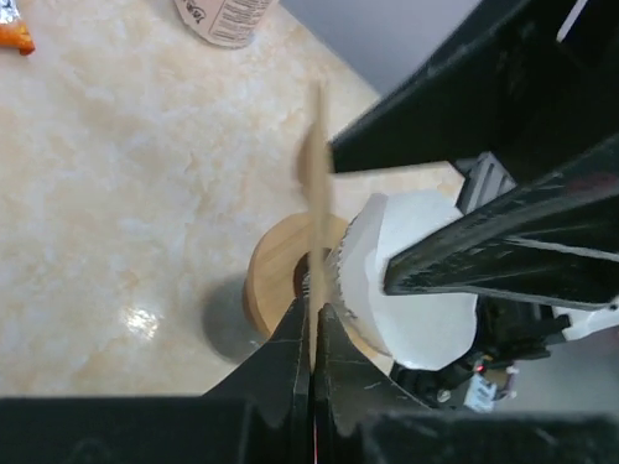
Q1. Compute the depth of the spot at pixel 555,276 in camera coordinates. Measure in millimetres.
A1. 159 millimetres

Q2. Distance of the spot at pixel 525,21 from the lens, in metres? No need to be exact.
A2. 0.15 metres

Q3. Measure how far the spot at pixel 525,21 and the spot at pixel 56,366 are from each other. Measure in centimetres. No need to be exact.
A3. 38 centimetres

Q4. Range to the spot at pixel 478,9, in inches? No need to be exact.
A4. 6 inches

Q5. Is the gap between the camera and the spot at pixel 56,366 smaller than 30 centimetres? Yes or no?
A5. No

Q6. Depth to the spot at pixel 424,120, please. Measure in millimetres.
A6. 172 millimetres

